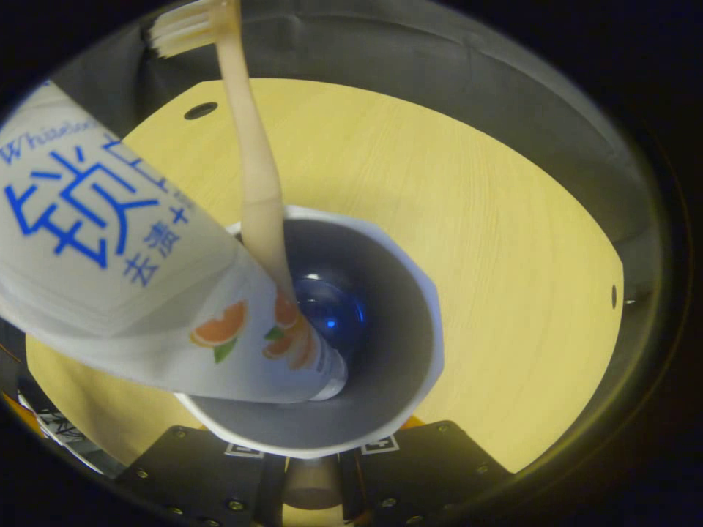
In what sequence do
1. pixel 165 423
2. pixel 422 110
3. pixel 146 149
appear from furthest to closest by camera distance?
pixel 422 110
pixel 146 149
pixel 165 423

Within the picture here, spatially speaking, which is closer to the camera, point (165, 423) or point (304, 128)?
point (165, 423)

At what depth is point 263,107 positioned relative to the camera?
225 mm

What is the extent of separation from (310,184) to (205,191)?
10.0 centimetres

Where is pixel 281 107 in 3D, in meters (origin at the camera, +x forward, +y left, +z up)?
(0.227, 0.076, 0.225)

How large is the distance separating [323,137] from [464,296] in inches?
8.82

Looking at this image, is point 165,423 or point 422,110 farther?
point 422,110

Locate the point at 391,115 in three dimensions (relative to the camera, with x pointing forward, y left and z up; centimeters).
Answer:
(25.2, -6.4, 22.0)

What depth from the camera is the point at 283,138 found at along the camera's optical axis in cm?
21.0

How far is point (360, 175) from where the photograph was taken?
0.208 meters

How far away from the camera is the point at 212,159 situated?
0.623ft

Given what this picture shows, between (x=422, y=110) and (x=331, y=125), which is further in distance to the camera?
(x=422, y=110)

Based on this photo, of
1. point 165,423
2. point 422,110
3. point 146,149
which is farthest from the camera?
point 422,110

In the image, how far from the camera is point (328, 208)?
0.192 m

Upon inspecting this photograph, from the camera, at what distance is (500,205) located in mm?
231

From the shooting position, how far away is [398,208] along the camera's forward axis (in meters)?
0.204

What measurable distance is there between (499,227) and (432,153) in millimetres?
119

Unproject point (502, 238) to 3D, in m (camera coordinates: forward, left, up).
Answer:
(0.217, -0.166, 0.030)

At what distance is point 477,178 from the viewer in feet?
0.781

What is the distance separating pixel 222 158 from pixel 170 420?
0.985 feet

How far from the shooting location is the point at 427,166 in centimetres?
22.8

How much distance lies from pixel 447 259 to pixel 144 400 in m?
0.323

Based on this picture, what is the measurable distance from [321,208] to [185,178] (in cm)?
14.7
